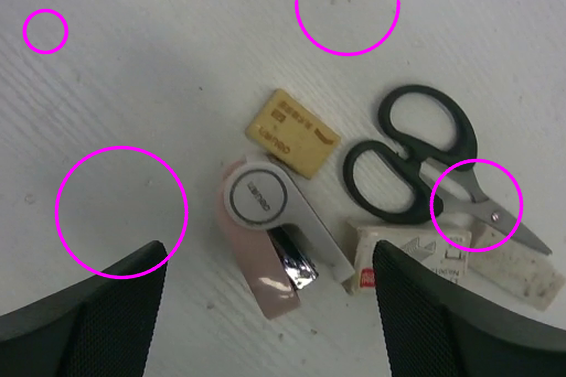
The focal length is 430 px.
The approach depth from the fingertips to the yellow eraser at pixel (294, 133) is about 5.2 centimetres.
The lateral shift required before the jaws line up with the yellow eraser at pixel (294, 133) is 1.1 centimetres to the right.
